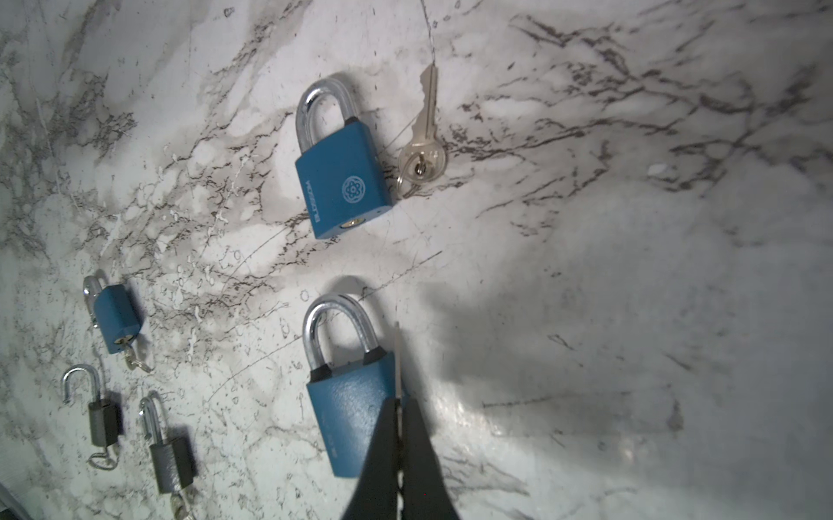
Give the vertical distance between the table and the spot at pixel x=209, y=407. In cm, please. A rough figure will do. It's 0 cm up.
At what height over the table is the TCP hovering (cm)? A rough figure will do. The tips are 3 cm up.
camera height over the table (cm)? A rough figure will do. The camera is at 11 cm.
